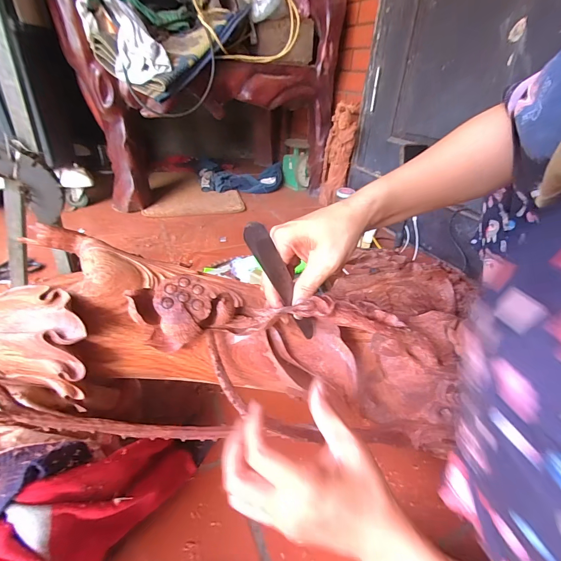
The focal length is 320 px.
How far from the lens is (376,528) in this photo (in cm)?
22.4

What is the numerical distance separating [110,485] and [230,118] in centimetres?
170.3

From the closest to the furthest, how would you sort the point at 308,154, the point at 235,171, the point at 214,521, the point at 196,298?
the point at 196,298, the point at 214,521, the point at 308,154, the point at 235,171

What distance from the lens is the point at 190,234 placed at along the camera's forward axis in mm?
1027

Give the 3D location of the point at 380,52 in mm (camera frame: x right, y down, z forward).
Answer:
(329, -747, 1055)

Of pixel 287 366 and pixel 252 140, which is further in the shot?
pixel 252 140

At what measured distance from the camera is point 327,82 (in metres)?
1.148

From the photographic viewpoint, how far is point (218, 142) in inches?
68.27

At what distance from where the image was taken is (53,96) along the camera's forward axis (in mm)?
1056

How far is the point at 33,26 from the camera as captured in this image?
81.8 centimetres

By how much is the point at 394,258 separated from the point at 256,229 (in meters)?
0.257

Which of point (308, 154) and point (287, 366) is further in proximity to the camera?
point (308, 154)

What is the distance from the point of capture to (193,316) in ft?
0.843

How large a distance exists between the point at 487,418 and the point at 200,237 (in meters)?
0.962

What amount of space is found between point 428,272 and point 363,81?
40.23 inches

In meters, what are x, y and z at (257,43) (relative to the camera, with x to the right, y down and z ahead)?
(-0.078, -0.810, 1.097)

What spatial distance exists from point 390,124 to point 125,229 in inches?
38.35

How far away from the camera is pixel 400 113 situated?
1.024 m

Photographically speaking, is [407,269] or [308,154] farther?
[308,154]

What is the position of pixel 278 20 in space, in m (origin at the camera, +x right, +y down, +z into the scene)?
(-0.008, -0.867, 1.074)

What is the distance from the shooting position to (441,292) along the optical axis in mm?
432

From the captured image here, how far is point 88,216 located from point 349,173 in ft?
3.106

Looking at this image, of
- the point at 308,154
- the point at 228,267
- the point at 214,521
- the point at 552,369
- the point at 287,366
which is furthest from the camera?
the point at 308,154
